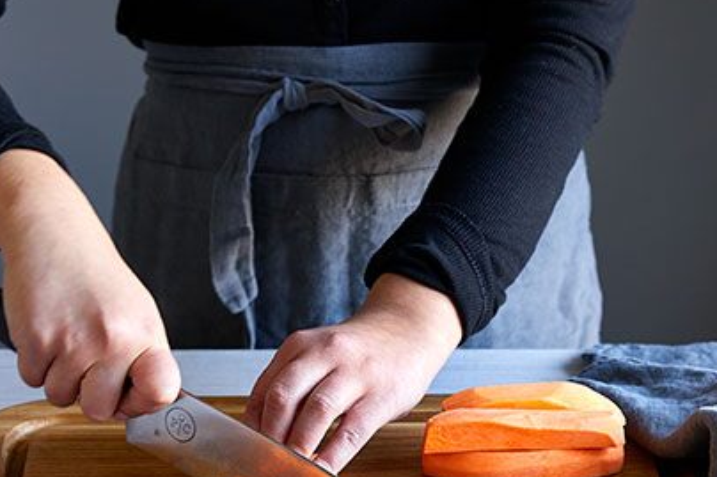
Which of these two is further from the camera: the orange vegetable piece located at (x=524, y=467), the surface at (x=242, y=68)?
surface at (x=242, y=68)

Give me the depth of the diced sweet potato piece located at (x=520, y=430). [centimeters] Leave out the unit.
157.4

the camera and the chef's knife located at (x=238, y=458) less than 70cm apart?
no

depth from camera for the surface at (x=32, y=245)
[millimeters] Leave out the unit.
1570

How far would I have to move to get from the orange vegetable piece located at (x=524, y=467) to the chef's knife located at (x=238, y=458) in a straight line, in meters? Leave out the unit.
0.175

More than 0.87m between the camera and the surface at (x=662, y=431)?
yes

